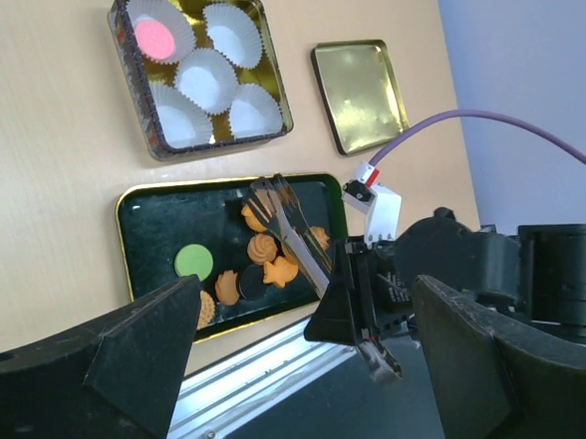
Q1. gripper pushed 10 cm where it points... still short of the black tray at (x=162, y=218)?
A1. Yes

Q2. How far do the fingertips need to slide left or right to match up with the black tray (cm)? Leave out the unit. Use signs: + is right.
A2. -17

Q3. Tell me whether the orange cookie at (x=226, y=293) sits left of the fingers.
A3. Yes

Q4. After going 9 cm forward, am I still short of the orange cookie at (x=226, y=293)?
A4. Yes

